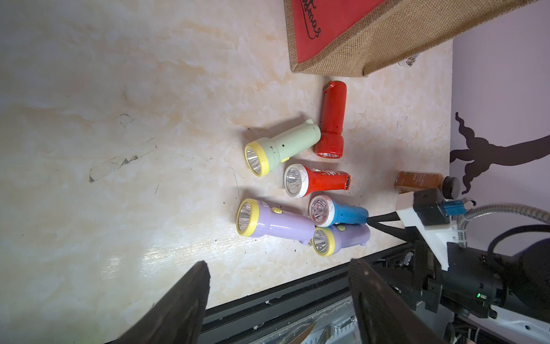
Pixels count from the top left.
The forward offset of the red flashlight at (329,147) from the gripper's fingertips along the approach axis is 8.8 in.
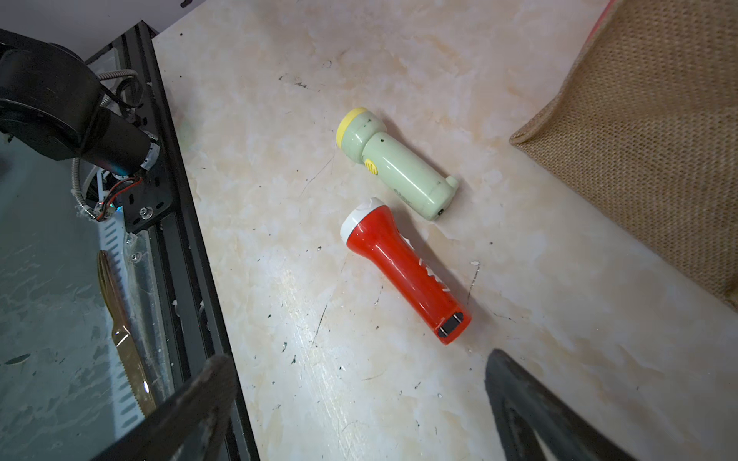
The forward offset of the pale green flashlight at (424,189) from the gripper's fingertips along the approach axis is 5.6 in.
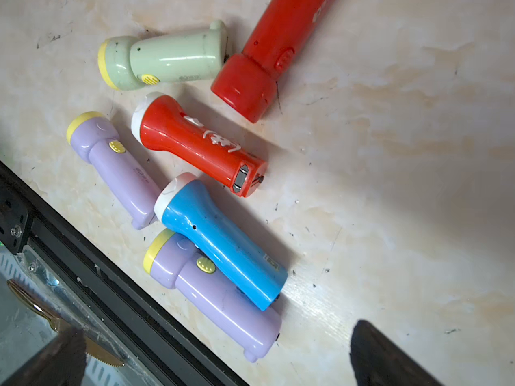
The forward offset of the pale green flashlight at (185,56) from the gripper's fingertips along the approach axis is 7.2 in.
